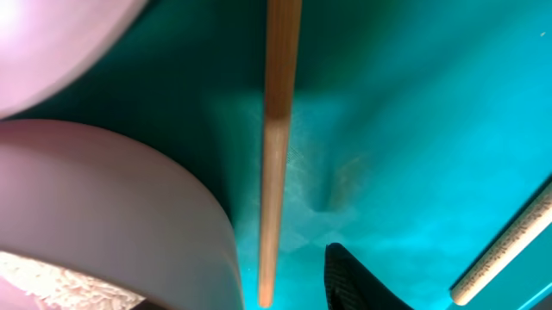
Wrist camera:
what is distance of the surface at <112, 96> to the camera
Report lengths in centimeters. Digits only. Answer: 7.5
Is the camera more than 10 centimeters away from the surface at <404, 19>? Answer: no
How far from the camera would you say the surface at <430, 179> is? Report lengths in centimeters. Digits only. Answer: 9.3
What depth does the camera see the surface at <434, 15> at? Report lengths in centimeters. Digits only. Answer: 6.3
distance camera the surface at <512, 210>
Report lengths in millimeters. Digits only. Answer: 101
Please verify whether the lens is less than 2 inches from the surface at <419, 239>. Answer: no
